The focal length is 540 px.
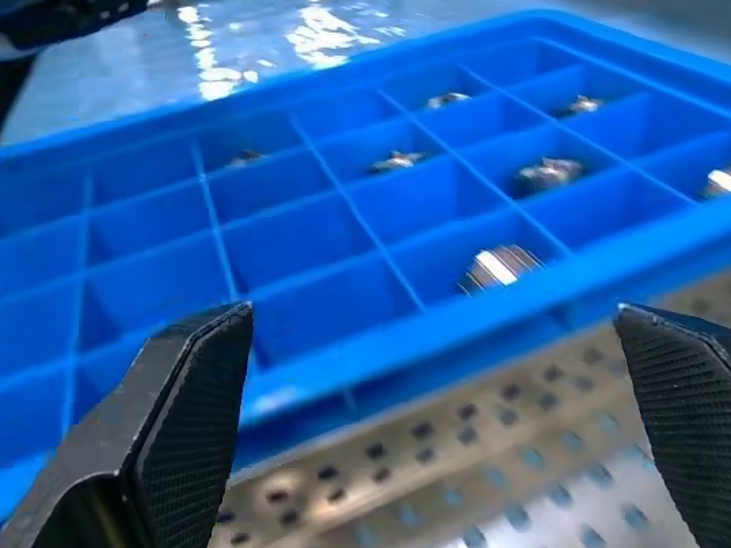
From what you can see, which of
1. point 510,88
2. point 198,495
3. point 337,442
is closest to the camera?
point 198,495

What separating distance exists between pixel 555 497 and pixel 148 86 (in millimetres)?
495

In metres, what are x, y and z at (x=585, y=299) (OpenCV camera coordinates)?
(0.061, 0.007, 0.148)

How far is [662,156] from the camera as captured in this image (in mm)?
213

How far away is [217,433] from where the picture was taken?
8.0 cm

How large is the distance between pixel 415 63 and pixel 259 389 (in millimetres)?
241

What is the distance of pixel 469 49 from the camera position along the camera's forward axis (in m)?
0.319

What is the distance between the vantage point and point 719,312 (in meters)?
0.186

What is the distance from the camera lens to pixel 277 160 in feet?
0.838

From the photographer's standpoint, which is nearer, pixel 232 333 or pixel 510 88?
pixel 232 333

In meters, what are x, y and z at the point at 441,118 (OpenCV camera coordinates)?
(0.039, -0.080, 0.276)

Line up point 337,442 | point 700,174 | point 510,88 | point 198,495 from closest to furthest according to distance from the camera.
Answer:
point 198,495
point 337,442
point 700,174
point 510,88

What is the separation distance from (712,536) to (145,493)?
7.4cm

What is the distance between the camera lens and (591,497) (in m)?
0.157

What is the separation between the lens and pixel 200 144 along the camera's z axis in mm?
290

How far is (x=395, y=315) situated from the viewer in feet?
0.670

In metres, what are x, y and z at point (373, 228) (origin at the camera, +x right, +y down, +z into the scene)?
(0.003, -0.020, 0.238)

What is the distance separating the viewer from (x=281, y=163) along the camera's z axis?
0.257 m

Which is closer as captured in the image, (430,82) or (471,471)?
(471,471)

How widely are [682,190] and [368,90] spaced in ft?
0.570

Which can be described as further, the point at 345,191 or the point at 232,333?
the point at 345,191

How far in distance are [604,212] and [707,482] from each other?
159 mm

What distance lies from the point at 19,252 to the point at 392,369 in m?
0.197
